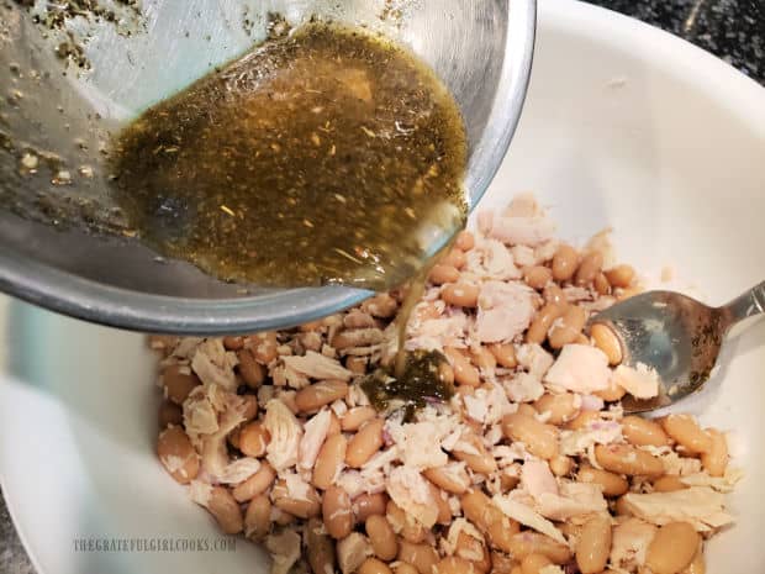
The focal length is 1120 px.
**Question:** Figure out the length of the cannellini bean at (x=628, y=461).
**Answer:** about 1.8cm

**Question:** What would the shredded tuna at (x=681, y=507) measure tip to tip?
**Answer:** about 2.7cm

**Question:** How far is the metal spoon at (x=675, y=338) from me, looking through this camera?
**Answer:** about 29.8cm

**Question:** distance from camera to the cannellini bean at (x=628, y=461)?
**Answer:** about 28.7cm

